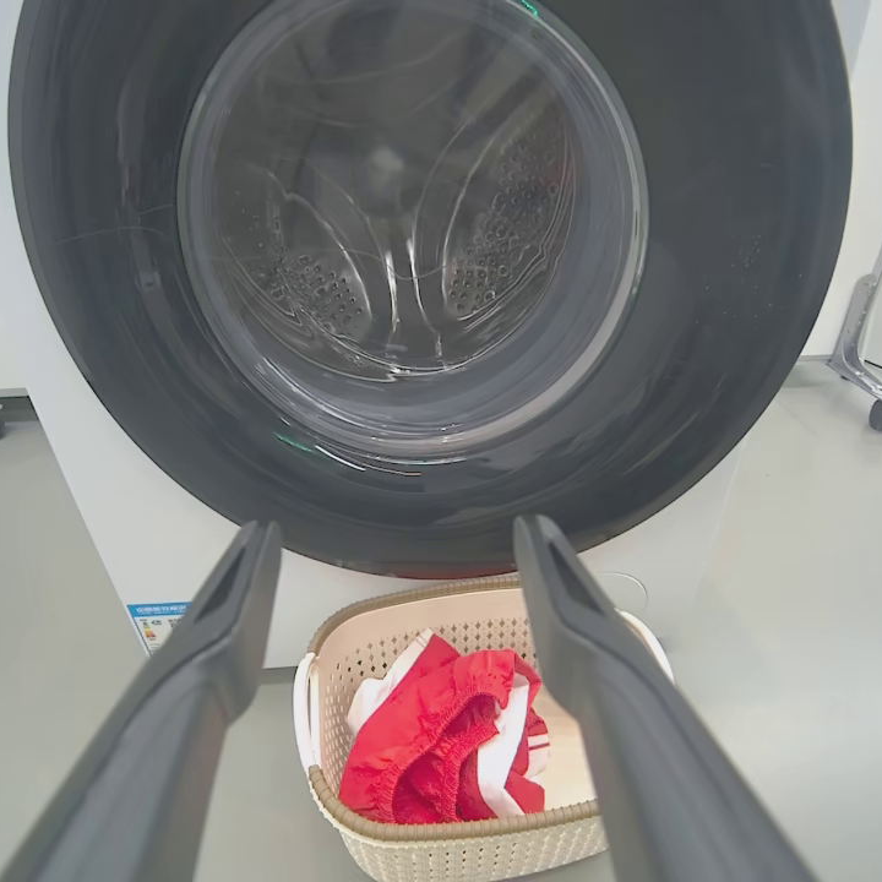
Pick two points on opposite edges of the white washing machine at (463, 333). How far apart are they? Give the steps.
Actual span ≈ 51.6 cm
Edge pixels: (9, 333), (806, 333)
Span in pixels = 806 − 9 = 797 px
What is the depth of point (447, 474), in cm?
45.8
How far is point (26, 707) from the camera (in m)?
0.635
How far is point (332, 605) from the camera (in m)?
0.580
